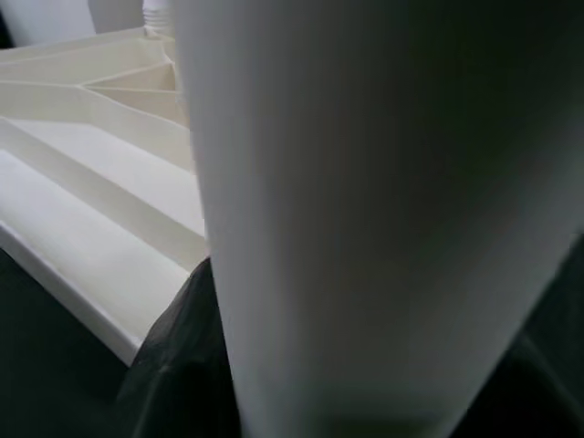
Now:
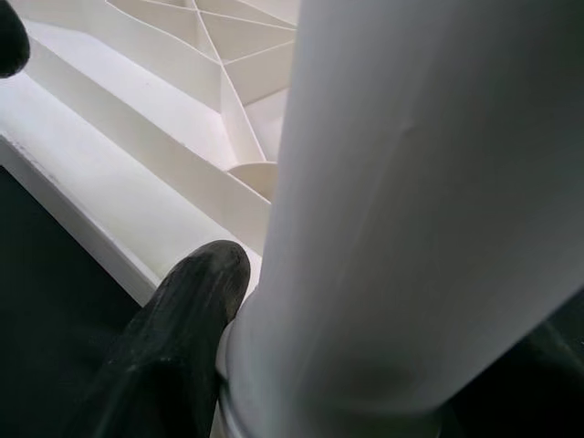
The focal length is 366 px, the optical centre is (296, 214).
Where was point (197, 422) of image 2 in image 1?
out of view
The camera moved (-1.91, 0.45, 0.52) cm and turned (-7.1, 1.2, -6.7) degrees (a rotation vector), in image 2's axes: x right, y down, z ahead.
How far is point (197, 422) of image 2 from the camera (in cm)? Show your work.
In image 1: out of view, so can't triangulate
Estimated depth ~ 5.8 cm
